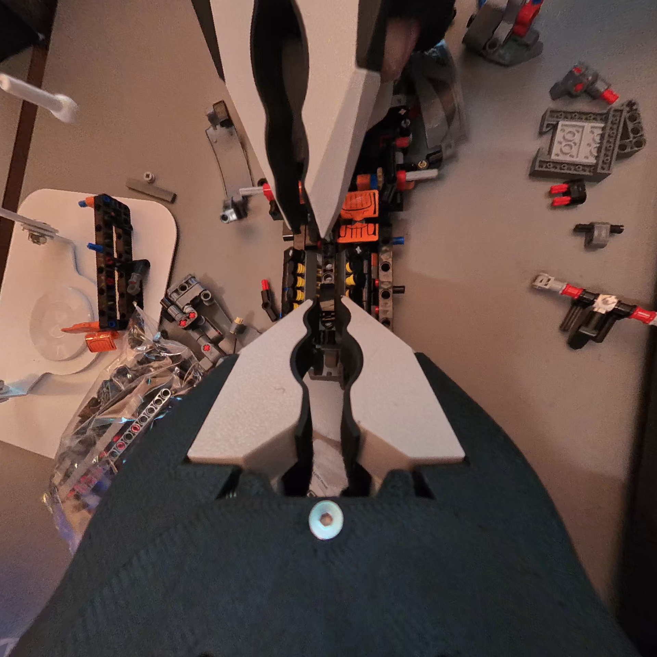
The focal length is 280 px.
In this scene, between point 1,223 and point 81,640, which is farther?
point 1,223

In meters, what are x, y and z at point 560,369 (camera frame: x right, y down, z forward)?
(0.145, 0.025, 0.172)

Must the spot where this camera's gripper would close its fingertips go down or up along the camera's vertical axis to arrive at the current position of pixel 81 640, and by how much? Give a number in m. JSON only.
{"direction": "down", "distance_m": 0.058}

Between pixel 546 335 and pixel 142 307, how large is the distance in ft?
0.96

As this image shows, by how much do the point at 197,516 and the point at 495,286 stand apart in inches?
7.76

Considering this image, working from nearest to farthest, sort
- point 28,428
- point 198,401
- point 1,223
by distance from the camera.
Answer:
point 198,401 < point 28,428 < point 1,223

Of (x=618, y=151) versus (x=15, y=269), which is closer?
(x=618, y=151)

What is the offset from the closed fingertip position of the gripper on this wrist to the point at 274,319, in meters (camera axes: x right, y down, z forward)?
(-0.040, 0.009, 0.049)

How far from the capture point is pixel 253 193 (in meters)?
0.21

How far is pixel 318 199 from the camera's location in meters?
0.12

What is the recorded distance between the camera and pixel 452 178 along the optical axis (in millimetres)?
189

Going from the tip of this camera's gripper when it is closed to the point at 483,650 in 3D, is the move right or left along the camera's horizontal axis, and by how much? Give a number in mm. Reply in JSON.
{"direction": "right", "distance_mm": 20}

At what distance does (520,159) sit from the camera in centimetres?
18.2

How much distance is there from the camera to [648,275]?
0.543ft

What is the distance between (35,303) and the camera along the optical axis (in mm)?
244

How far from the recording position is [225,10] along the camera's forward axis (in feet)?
0.33

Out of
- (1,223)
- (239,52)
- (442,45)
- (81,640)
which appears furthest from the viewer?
(1,223)

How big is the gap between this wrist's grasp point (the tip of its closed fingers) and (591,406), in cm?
17.2

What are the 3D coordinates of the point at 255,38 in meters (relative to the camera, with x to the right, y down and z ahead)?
(-0.027, -0.106, 0.101)

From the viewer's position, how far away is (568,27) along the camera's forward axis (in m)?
0.18

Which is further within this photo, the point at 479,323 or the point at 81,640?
the point at 479,323

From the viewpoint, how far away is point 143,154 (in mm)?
237

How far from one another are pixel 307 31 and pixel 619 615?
1.047 ft

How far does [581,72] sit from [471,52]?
69 millimetres

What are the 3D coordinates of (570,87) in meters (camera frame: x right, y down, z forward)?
(0.149, -0.149, 0.170)

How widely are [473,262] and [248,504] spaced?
190 millimetres

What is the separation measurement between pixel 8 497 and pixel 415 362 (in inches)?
14.73
